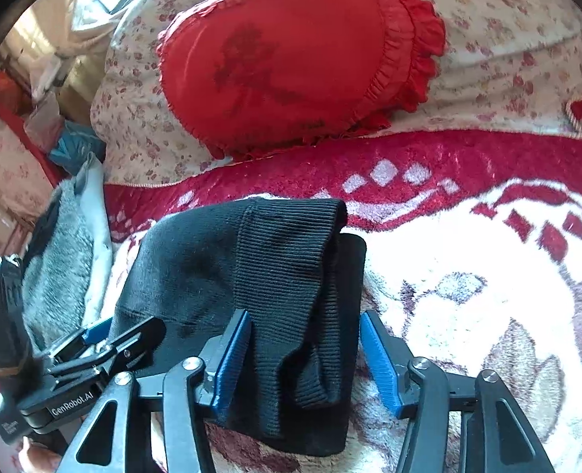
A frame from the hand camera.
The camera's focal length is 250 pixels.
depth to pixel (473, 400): 2 inches
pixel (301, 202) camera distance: 5 inches
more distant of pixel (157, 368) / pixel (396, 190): pixel (396, 190)
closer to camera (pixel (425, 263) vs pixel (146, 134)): pixel (425, 263)
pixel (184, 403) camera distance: 2 inches
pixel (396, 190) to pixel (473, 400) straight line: 6 inches
